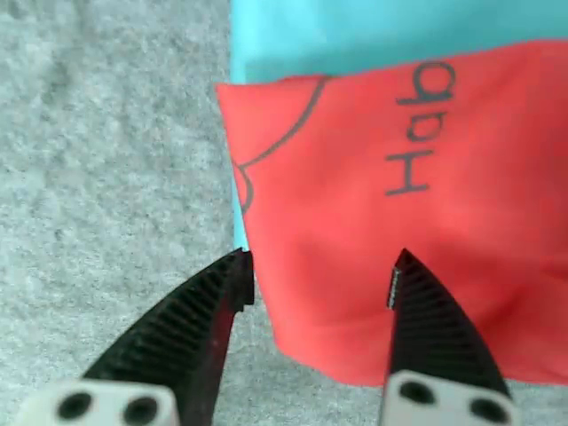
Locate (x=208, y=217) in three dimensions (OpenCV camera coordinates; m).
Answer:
(-0.033, 0.005, 0.189)

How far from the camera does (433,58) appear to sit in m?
0.127

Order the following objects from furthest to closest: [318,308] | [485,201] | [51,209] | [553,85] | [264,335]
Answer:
[264,335] → [51,209] → [318,308] → [485,201] → [553,85]

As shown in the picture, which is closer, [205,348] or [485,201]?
[205,348]

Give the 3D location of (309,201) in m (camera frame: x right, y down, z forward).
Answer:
(0.011, -0.002, 0.141)

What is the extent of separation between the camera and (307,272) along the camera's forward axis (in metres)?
0.155

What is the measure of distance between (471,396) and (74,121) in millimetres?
168

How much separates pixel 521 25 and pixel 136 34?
128mm

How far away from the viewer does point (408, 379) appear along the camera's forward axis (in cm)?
7.8

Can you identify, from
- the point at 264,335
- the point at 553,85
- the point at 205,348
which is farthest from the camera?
the point at 264,335

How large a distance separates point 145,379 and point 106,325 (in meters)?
0.170

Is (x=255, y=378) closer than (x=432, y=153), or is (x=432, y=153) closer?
(x=432, y=153)

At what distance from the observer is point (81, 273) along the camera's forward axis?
213 mm

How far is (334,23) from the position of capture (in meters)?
0.125

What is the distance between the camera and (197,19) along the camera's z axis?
145 millimetres

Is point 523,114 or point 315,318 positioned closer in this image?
point 523,114

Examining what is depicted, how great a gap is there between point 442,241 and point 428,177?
2.8 centimetres

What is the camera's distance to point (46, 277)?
0.712 ft

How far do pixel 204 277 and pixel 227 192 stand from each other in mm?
71

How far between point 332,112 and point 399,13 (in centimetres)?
3.5

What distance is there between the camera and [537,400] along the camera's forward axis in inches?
9.38

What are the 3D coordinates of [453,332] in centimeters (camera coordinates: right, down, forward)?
(4.0, 2.9, 9.3)

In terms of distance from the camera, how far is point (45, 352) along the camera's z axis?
9.87 inches
